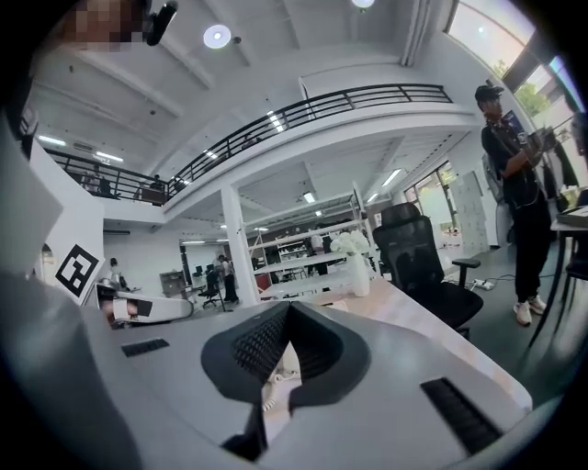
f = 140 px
measured depth of the surface at [287, 287] (meters): 2.28
depth offset the surface at [414, 185] relative to the surface at [239, 259] (meters): 1.61
Euclidean distance the surface at [265, 132] to the surface at [197, 143] (meters): 4.24
farther item, the surface at [197, 143] vs the surface at [265, 132]: surface at [197, 143]
farther target (the surface at [171, 257], the surface at [268, 274]): surface at [171, 257]
the surface at [268, 274] to the surface at [287, 287] dist (meters): 0.56
